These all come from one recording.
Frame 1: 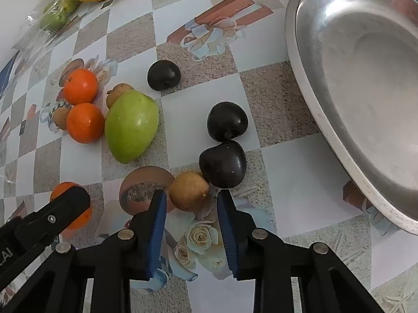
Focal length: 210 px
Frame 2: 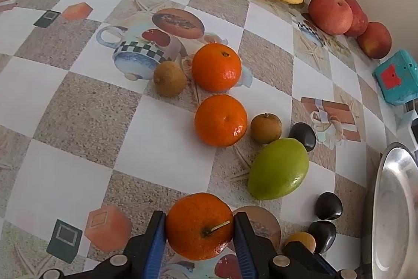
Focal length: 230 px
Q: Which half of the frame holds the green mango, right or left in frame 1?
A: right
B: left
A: B
